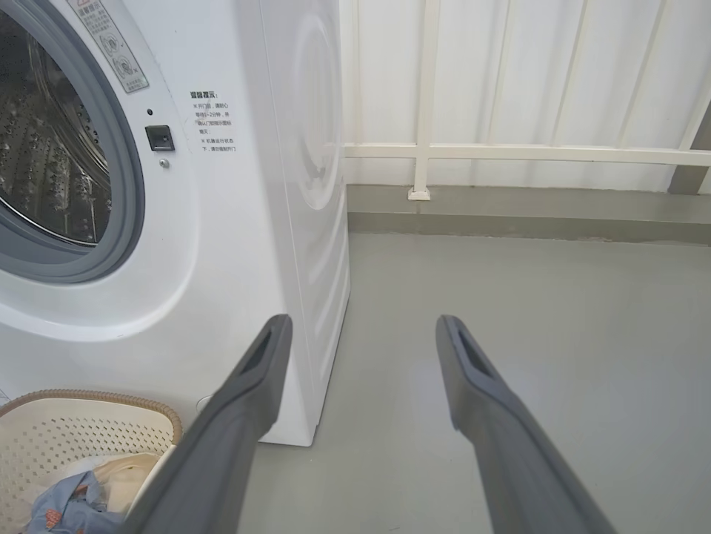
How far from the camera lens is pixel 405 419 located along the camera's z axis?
1.927ft

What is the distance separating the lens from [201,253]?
0.357 meters

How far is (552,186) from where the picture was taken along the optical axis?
4.039ft

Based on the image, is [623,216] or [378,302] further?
[623,216]

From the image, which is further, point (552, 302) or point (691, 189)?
point (691, 189)

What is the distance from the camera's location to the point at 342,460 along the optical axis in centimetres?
53.3

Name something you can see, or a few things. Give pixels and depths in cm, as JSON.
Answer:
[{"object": "cream basket", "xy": [27, 437], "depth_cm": 48.5}, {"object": "white washing machine", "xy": [234, 245], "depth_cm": 34.6}, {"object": "clothes", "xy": [78, 497], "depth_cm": 42.6}, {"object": "white railing", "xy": [545, 153], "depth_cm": 106.1}]

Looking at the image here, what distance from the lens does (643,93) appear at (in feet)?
3.027

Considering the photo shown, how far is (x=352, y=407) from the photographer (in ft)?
2.002

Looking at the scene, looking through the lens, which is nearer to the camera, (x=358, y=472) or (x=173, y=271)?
(x=173, y=271)

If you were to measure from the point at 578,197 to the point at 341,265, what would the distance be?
88.0 cm

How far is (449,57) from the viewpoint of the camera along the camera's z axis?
3.303ft

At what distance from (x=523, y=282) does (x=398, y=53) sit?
0.696 metres

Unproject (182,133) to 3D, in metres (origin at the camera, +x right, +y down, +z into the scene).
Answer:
(-0.147, -0.113, 0.309)

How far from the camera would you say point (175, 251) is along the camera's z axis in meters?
0.378

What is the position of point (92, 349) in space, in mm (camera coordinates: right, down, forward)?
(-337, 106, 462)

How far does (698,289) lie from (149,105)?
3.678 feet

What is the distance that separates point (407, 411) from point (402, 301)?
294 mm
